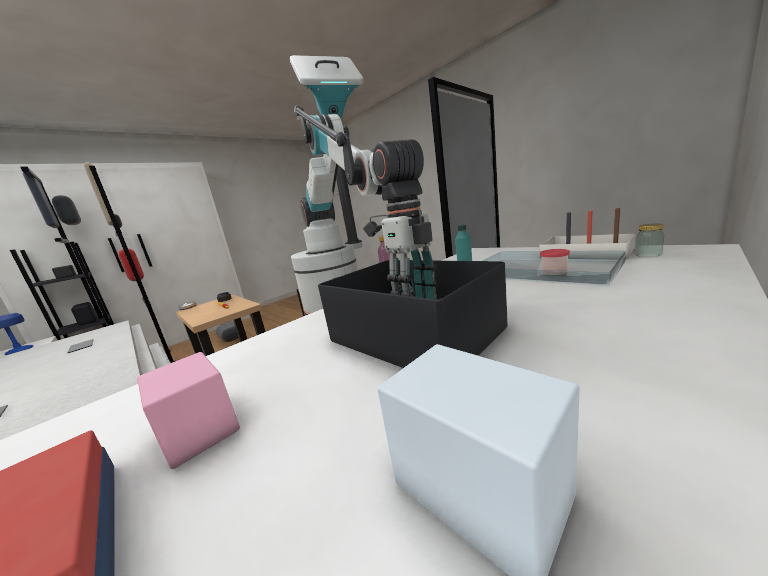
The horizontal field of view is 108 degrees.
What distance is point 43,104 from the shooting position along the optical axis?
2.658 metres

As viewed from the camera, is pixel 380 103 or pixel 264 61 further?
pixel 380 103

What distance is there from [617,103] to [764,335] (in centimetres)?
284.1

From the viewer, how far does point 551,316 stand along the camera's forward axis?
55.8 cm

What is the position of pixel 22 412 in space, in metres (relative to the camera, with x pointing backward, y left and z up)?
(-1.204, 1.549, -0.533)

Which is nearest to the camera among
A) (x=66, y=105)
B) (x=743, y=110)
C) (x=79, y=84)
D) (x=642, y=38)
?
(x=743, y=110)

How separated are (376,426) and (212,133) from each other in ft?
16.865

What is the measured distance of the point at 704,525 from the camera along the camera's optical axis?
20.4 cm

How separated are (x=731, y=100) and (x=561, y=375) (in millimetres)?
2975

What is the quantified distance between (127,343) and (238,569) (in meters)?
2.304

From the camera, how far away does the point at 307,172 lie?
5.333 m

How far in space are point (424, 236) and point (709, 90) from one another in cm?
295.2

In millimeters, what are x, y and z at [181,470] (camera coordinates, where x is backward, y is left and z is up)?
(-331, 239, -215)

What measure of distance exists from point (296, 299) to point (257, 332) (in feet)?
10.244

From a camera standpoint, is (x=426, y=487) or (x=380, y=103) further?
(x=380, y=103)

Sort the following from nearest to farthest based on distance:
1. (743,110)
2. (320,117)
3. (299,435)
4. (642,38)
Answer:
(299,435)
(320,117)
(743,110)
(642,38)

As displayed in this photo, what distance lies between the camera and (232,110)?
3.462m

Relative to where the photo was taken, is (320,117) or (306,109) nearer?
(320,117)

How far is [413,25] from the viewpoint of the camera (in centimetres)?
239.5

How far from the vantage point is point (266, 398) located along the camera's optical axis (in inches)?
17.48

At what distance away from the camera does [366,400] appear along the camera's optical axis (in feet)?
1.314

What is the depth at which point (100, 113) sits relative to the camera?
300.3cm

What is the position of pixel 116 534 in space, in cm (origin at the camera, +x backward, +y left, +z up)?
(-26.9, 25.6, -23.6)
